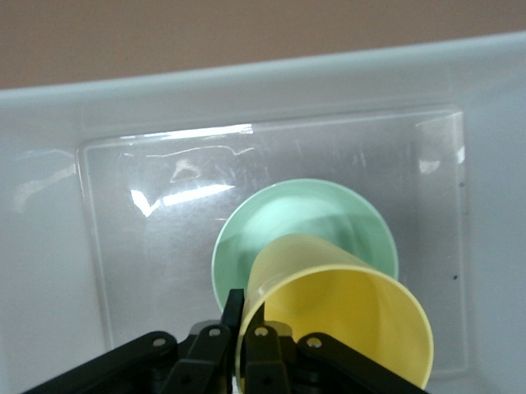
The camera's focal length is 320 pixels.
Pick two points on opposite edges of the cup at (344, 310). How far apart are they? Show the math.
True size ≈ 7.6 cm
Opposite edges: (243, 312), (423, 310)
Size in pixels = √((423 - 243)² + (312 - 310)²) = 180 px
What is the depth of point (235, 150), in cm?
24.6
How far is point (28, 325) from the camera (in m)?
0.197
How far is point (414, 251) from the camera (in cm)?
24.9
